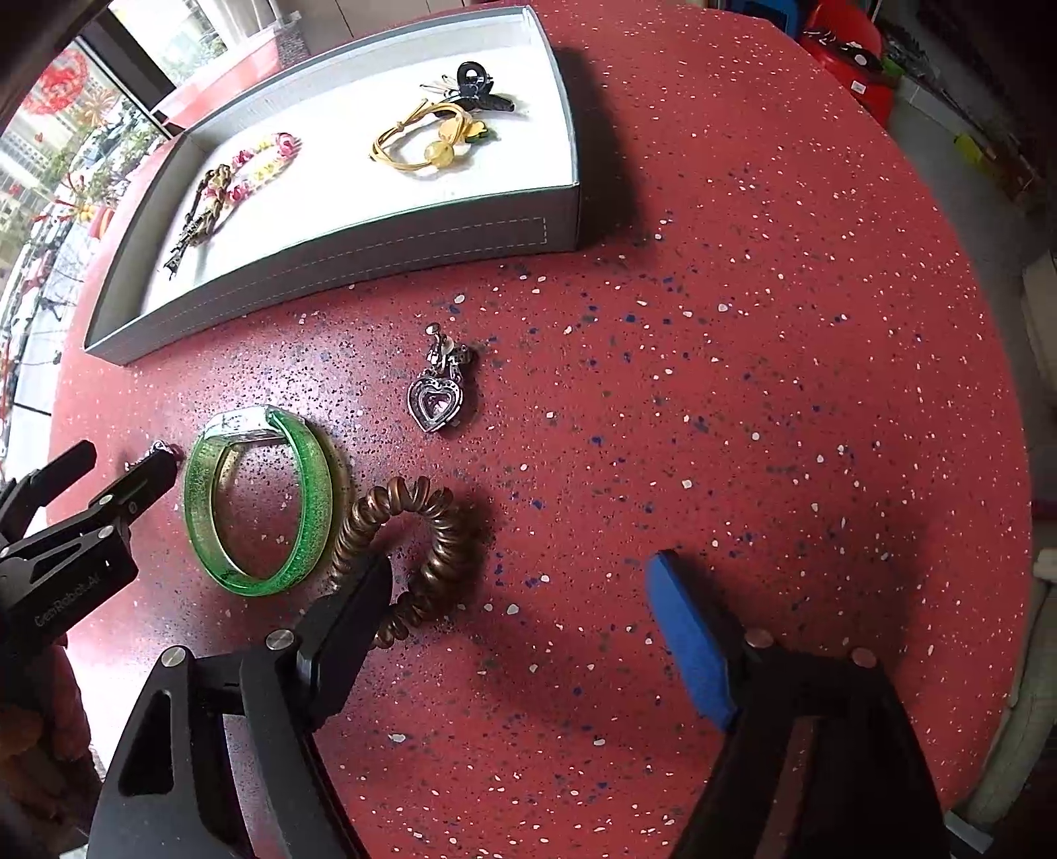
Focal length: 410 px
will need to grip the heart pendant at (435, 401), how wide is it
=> 1.8 cm
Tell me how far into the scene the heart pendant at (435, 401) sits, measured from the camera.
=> 13.2 cm
